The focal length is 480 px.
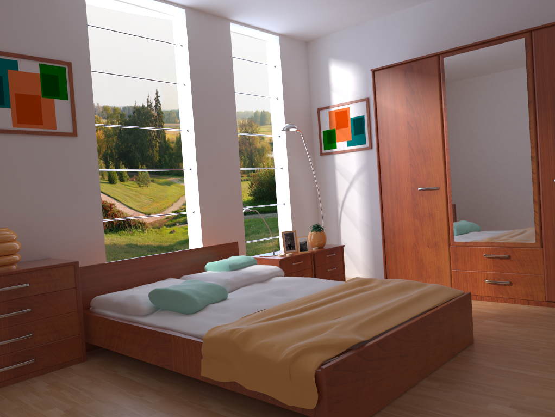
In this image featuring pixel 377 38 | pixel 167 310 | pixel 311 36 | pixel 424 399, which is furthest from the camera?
pixel 311 36

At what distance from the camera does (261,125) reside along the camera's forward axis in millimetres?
6929

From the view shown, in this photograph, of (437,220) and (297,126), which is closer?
(437,220)

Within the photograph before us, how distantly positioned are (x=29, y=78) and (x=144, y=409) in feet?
7.35

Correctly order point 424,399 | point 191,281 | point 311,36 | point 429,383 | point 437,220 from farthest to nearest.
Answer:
point 311,36, point 437,220, point 191,281, point 429,383, point 424,399

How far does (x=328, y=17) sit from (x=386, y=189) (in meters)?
1.76

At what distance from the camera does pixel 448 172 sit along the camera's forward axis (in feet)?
12.8

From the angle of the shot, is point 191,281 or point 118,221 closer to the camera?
point 191,281

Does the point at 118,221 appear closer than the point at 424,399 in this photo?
No

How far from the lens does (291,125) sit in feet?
14.6

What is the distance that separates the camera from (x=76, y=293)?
2.93 meters

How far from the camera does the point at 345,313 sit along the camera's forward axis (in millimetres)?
2424

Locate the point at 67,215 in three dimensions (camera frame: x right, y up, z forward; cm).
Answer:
(-145, -5, 331)

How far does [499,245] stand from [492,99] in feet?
3.60

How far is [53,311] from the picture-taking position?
9.28 feet

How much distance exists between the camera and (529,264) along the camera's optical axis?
353 centimetres

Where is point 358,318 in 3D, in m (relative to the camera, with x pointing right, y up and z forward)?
(0.38, -0.52, 2.27)

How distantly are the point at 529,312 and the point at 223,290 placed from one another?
6.99ft

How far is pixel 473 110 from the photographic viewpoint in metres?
3.72

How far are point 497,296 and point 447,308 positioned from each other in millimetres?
1387

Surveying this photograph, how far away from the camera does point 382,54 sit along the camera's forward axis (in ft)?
15.5

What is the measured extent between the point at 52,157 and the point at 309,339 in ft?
7.32

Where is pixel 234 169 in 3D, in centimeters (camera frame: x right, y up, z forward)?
(-40, 37, 447)
